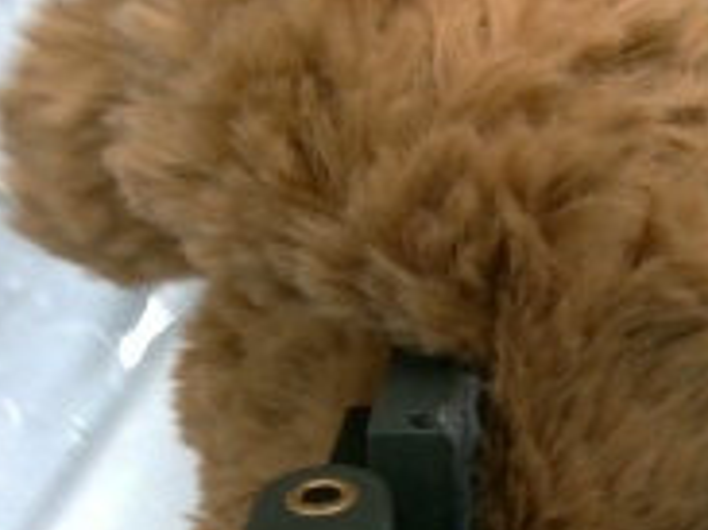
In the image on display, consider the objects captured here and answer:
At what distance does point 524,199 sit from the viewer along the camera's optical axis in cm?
8.4

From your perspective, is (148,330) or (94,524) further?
(148,330)

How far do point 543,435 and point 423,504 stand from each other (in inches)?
0.61

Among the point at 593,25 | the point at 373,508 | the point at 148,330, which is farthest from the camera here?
the point at 148,330

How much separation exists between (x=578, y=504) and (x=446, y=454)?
0.059 ft

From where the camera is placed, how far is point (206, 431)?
0.417 ft

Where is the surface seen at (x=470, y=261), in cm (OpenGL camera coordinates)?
(1.2, 0.0, -8.5)

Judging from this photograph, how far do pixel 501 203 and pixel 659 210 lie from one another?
0.054ft

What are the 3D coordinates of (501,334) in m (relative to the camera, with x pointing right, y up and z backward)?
(0.015, -0.007, -0.085)

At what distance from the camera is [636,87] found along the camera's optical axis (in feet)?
0.29

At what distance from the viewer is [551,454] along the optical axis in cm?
8.3

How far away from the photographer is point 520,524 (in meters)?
0.08

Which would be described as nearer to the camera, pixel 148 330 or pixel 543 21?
pixel 543 21

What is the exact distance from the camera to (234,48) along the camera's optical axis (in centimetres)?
9.8

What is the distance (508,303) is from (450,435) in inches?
0.66

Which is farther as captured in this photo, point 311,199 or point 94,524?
point 94,524

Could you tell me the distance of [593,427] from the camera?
0.270ft

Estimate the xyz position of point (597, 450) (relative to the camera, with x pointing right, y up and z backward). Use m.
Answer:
(0.025, -0.019, -0.082)

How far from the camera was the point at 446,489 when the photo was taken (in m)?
0.07

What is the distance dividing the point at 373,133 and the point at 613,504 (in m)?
0.05

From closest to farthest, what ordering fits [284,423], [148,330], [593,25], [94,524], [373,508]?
[373,508], [593,25], [284,423], [94,524], [148,330]

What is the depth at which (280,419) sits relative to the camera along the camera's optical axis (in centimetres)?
11.2
